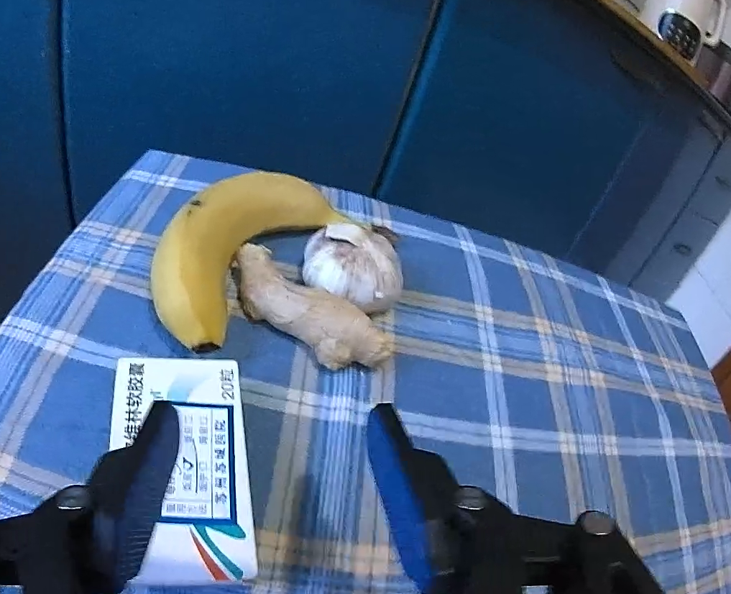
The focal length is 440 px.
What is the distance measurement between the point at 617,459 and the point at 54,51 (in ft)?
1.827

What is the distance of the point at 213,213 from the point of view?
21.4 centimetres

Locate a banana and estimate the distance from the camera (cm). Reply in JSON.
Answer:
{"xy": [208, 244], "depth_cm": 20.4}

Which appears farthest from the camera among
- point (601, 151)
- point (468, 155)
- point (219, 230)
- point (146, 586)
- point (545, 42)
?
point (601, 151)

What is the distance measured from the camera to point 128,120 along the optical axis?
38.3 centimetres

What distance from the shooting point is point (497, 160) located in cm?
59.5

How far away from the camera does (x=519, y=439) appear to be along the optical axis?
0.217m

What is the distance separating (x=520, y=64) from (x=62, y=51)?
0.520m

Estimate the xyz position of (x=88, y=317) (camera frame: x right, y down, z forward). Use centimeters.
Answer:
(-13.1, 1.0, 18.3)

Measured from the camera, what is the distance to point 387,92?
18.37 inches

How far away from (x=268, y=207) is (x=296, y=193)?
24 millimetres

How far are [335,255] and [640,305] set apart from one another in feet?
1.063

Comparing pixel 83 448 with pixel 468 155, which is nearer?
pixel 83 448

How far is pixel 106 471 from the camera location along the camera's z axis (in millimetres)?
74

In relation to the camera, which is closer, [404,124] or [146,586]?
[146,586]

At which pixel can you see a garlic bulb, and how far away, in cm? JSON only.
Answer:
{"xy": [354, 265], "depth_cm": 22.5}

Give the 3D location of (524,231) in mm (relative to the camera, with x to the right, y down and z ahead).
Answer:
(279, -111, 732)

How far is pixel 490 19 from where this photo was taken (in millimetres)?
430

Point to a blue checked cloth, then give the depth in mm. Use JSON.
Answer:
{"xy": [538, 380], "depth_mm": 252}

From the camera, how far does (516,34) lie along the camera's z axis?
45.3cm

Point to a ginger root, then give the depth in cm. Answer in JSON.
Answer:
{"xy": [307, 312], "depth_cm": 20.7}
